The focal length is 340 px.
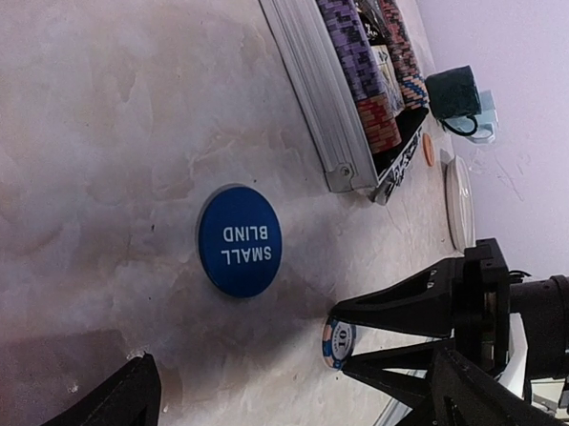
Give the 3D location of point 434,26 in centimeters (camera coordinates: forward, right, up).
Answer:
(69.8, 37.5, 46.9)

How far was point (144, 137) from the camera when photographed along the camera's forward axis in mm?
114

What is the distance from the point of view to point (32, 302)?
7.7 centimetres

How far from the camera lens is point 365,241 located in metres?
0.25

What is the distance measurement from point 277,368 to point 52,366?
0.11m

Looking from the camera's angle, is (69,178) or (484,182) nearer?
(69,178)

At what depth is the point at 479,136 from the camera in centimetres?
53.7

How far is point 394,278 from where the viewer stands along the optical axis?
299mm

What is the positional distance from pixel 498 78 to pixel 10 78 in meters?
0.85

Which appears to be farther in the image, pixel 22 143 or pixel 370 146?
pixel 370 146

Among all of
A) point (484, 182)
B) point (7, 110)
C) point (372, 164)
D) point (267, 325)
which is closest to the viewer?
point (7, 110)

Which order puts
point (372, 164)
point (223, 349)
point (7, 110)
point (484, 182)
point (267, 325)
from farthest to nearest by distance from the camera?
point (484, 182), point (372, 164), point (267, 325), point (223, 349), point (7, 110)

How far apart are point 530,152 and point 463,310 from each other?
69.0 centimetres

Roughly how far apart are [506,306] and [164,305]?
0.482 ft

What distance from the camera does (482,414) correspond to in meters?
0.06

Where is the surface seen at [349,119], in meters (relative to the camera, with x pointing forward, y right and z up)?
(0.183, 0.037, 0.053)

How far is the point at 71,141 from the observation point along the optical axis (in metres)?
0.09

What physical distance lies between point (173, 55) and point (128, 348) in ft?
0.38

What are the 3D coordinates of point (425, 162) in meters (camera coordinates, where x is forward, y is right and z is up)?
(0.433, 0.193, 0.069)

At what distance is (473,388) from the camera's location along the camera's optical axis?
0.222 ft

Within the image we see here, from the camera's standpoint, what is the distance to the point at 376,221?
27.3 centimetres

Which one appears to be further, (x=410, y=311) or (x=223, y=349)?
(x=410, y=311)

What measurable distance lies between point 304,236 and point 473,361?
4.42 inches
